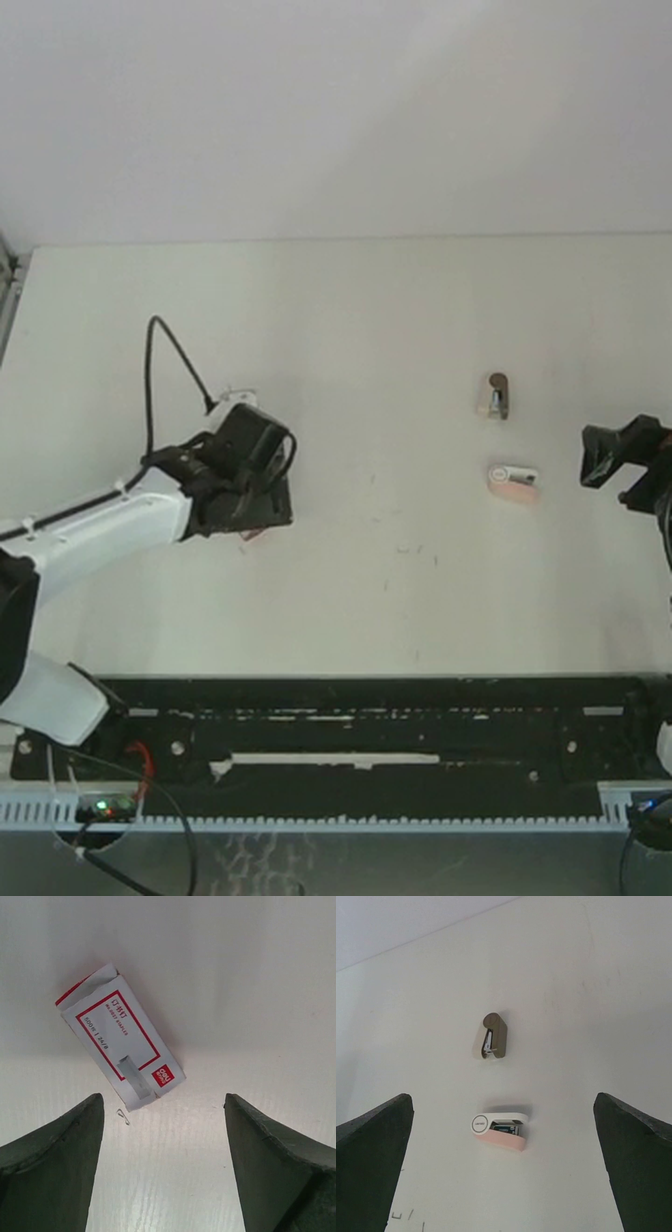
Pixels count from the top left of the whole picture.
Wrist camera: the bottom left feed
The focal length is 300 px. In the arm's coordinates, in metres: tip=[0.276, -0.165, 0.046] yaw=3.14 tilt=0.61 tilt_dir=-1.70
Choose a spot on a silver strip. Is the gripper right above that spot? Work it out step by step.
Silver strip: pixel (135, 1076)
Going straight down, the gripper lands at: (160, 1085)
Error right in the image ≈ -0.014 m
Error up in the image ≈ 0.005 m
Image right, in the arm's axes = (cos(yaw), sin(yaw)) = (cos(3.14), sin(3.14)) = (-1.000, 0.002)
Image up, in the arm's axes = (-sin(yaw), cos(yaw)) = (-0.002, -1.000)
Move = error right * image right + error up * image up = -0.014 * (-1.000, 0.002) + 0.005 * (-0.002, -1.000) = (0.014, -0.005) m
New position = tip + move = (0.276, -0.165) + (0.014, -0.005) = (0.290, -0.170) m
Distance to move = sqrt(0.014^2 + (-0.005)^2) = 0.015 m
Lined up (within 0.02 m)? 0.015 < 0.02, so yes
